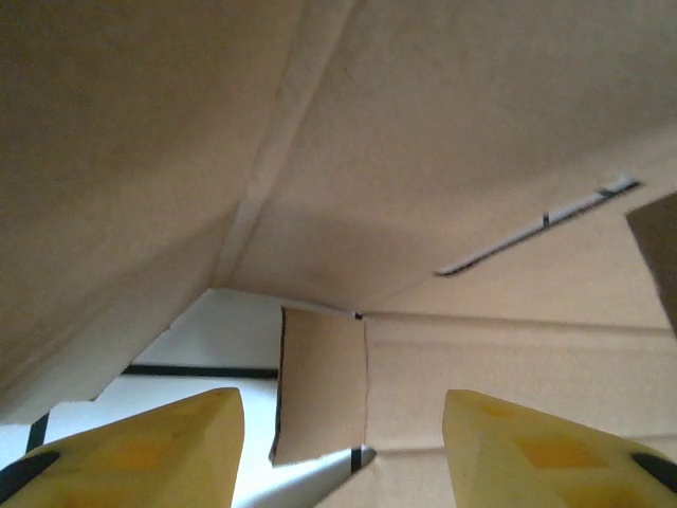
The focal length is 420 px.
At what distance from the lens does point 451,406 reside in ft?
0.290

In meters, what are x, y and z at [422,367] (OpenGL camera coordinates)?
(0.034, -0.044, -0.167)

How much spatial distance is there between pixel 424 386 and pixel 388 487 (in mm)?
39

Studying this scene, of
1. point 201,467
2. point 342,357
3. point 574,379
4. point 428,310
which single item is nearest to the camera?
point 201,467

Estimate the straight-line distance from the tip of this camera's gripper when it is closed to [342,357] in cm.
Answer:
5.7

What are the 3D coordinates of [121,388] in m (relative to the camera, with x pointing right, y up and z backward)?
(-0.067, -0.041, -0.129)

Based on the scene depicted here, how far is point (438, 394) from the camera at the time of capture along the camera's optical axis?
0.547 feet

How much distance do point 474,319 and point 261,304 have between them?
0.092m

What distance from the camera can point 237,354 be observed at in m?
0.143

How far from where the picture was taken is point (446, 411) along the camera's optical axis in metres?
0.092

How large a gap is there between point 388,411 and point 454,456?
0.073 metres

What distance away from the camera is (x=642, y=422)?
7.89 inches

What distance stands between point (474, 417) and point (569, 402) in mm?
143

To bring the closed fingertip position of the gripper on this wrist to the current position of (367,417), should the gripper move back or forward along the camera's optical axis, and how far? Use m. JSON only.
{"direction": "forward", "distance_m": 0.061}

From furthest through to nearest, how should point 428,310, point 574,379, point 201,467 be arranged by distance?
point 574,379 → point 428,310 → point 201,467

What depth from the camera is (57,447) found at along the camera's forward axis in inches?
2.60

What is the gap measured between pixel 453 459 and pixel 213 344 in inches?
3.40

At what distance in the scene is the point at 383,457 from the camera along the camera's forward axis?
154mm

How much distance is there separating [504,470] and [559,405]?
14.7 cm

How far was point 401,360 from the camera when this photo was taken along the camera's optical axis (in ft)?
0.540

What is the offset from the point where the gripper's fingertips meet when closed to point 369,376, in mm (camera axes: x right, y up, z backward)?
(11, -11, -65)

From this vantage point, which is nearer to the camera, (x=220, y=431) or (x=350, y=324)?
(x=220, y=431)

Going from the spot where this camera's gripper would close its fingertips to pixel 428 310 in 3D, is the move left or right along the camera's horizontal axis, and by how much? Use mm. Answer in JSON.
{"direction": "right", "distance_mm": 36}

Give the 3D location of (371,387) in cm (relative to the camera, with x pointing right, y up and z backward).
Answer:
(1.3, -5.0, -15.8)

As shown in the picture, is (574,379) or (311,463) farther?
(574,379)

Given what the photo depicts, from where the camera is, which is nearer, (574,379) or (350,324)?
(350,324)

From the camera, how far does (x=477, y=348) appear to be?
17.7cm
